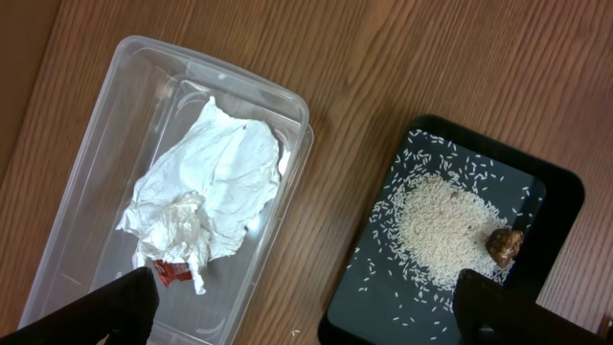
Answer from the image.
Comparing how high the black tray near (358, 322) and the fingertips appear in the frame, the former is lower.
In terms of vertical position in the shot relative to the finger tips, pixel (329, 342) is further down.
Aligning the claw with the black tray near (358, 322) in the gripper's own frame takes 6.3 cm right and 24.1 cm down.
